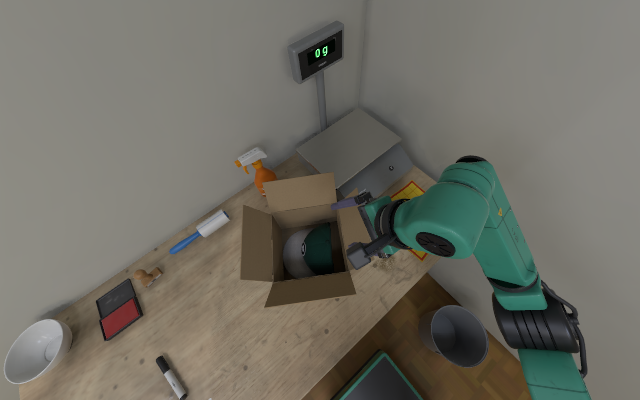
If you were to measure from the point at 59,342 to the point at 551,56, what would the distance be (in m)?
1.453

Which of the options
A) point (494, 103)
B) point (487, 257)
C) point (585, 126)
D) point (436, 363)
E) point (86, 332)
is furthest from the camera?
point (436, 363)

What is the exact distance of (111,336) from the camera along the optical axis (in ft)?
2.215

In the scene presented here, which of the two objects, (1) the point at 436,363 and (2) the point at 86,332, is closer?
(2) the point at 86,332

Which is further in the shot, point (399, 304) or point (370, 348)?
point (399, 304)

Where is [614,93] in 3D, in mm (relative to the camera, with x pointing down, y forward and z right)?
(-195, 418, 540)

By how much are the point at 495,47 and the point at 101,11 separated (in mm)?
772

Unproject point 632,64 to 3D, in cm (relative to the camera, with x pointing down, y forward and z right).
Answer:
(-22.8, 38.4, 52.6)

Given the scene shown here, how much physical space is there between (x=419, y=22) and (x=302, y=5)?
12.33 inches

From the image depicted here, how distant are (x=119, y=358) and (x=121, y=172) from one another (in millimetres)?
543

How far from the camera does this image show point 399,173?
82.7cm

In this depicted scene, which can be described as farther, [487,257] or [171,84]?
[171,84]

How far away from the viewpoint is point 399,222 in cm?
28.2

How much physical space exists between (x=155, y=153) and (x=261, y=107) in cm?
31.8

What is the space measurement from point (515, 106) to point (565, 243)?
43.7 centimetres

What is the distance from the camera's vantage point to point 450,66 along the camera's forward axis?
2.019 feet

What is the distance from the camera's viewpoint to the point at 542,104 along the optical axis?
1.672ft

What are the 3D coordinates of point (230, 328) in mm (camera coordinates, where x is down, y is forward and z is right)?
(381, 675, -265)

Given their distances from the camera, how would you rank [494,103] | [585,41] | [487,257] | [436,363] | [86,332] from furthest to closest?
[436,363] > [86,332] > [494,103] > [585,41] > [487,257]

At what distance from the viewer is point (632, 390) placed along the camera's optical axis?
783 mm

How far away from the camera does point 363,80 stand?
2.974 ft

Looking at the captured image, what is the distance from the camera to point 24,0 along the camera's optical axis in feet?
1.072

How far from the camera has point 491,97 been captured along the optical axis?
1.910 ft
